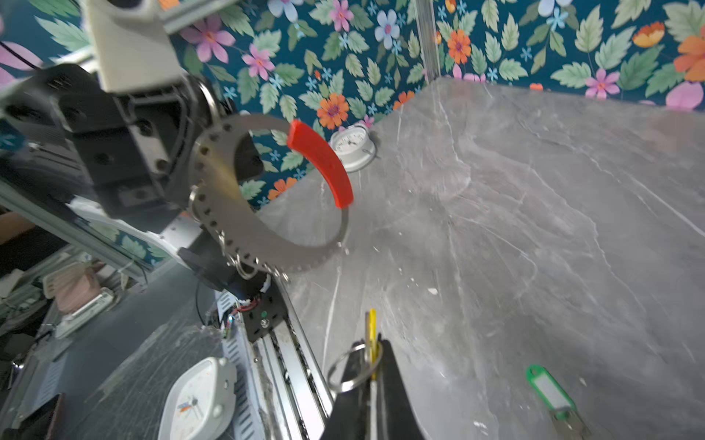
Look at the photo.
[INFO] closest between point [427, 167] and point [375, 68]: Point [427, 167]
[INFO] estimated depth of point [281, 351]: 15.0 in
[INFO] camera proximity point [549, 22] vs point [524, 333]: Point [524, 333]
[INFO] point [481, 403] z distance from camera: 10.5 in
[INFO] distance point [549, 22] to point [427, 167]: 15.3 in
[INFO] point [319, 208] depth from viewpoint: 22.9 in
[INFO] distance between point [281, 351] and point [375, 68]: 29.4 in
